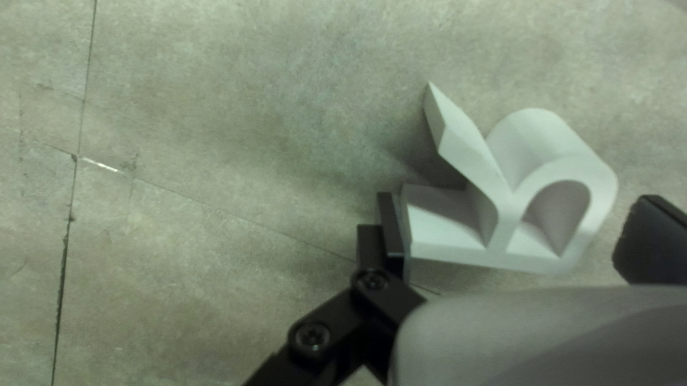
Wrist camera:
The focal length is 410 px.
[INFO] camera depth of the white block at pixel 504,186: 13.8 cm
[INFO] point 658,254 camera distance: 13.4 cm
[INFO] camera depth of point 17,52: 16.0 cm
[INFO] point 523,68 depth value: 15.6 cm
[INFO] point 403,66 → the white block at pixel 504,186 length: 5.9 cm
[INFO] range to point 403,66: 15.7 cm
